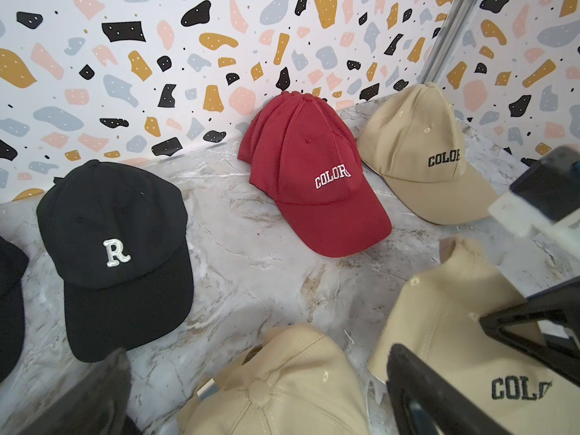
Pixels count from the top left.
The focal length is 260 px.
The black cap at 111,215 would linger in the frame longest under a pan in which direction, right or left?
left
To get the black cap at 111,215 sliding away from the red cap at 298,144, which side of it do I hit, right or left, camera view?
right
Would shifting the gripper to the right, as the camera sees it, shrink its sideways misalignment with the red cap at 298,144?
yes
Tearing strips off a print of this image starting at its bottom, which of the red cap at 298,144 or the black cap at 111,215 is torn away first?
the black cap
